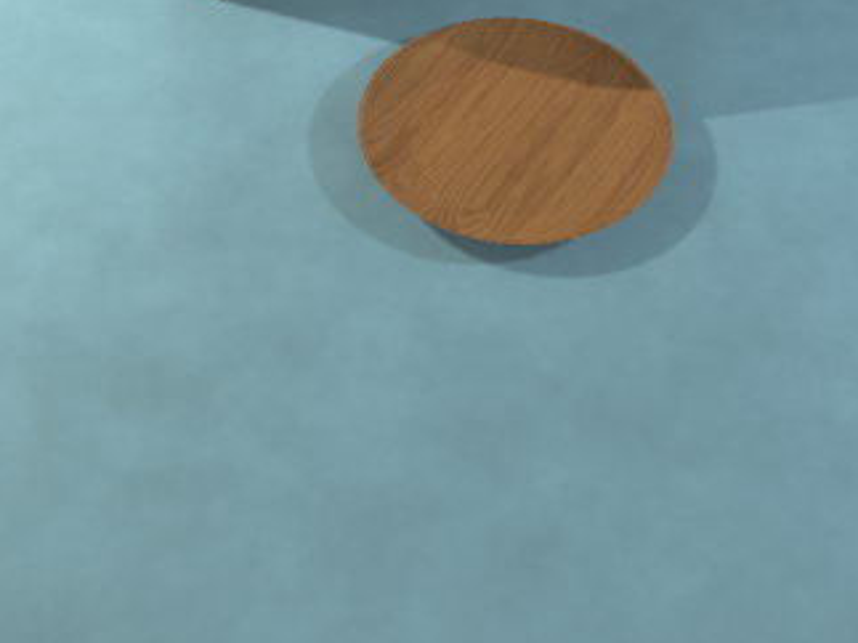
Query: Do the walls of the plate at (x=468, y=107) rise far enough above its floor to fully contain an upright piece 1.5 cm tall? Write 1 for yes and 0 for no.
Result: 0
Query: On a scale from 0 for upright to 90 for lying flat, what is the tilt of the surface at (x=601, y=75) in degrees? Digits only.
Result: 72
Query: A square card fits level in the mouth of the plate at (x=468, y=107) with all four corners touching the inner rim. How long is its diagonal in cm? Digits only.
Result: 14.4
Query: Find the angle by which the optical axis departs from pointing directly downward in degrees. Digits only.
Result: 39
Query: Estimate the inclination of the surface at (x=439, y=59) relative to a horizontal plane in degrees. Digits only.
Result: 18
